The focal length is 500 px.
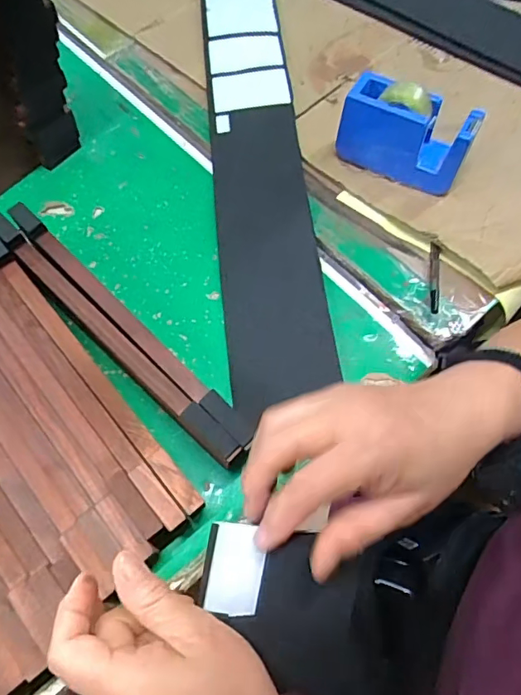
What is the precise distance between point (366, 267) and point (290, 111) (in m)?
0.223

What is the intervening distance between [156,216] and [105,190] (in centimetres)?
7.0

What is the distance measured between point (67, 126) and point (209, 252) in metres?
0.227

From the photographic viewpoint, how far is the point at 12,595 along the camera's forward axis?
12.82 inches

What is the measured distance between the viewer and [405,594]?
14.57 inches

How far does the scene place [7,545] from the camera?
1.141ft

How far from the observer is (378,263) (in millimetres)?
510

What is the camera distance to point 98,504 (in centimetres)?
35.4

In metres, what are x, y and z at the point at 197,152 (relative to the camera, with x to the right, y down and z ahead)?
(-0.073, -0.226, 0.584)

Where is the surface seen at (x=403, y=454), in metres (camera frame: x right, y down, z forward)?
(0.071, 0.053, 0.248)

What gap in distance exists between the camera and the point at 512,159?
0.568 m

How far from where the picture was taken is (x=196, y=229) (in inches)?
21.00

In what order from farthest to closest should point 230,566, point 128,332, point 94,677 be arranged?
1. point 128,332
2. point 230,566
3. point 94,677

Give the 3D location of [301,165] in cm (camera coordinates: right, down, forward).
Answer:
(4.6, -20.4, 56.8)

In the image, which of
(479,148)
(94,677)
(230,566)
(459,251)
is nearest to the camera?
(94,677)

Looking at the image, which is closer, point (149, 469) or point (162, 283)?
point (149, 469)

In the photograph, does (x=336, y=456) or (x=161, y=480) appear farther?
(x=161, y=480)

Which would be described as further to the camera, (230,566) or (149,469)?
(149,469)

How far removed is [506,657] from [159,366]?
298 mm

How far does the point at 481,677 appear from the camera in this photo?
0.277 metres

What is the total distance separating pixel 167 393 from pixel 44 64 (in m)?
0.354

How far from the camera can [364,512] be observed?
0.256 m

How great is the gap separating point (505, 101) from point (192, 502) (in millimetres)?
579
